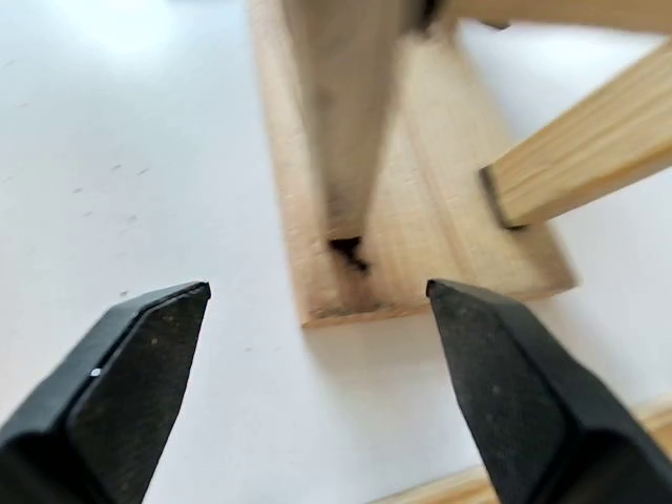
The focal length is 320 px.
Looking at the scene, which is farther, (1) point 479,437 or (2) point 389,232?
(2) point 389,232

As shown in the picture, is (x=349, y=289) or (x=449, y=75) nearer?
(x=349, y=289)

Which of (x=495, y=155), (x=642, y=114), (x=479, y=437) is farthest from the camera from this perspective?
(x=495, y=155)

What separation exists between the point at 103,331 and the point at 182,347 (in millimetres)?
22

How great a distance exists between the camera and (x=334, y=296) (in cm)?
13.9

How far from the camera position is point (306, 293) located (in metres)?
0.140

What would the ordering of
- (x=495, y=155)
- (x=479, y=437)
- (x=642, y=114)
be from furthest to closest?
(x=495, y=155), (x=642, y=114), (x=479, y=437)

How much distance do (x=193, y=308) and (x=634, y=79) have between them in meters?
0.175

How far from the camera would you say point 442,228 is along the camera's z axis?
0.535 feet

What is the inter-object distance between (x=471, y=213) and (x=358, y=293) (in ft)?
0.262

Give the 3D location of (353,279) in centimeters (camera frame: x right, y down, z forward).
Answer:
(1.0, 0.4, 14.3)

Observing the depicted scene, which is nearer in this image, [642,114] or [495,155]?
[642,114]

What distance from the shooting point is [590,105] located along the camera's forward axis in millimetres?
131

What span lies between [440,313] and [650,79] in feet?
0.389

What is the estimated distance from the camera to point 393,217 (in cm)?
15.9

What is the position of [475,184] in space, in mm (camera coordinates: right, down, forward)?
(80, -47, 176)

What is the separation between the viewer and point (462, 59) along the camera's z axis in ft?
0.697

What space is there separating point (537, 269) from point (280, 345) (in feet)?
0.439

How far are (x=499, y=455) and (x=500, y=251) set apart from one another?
12.2cm

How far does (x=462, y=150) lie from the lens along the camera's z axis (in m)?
0.184

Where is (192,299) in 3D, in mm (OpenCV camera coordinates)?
(-38, 8, 89)

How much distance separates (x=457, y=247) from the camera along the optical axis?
0.160 m

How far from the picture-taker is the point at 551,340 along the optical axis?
6.0 centimetres
